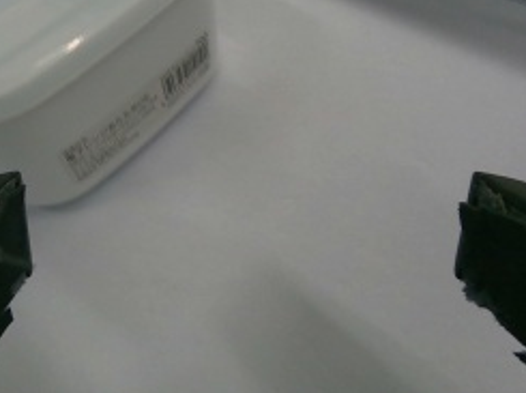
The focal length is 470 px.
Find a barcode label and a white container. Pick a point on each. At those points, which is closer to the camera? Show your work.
Barcode label: pixel (112, 136), depth ≈ 16.2 cm
White container: pixel (20, 13), depth ≈ 21.8 cm
Depths: 16.2 < 21.8
Closer: barcode label
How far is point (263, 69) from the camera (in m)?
0.20
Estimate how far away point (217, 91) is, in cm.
19.3
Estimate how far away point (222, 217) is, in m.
0.16
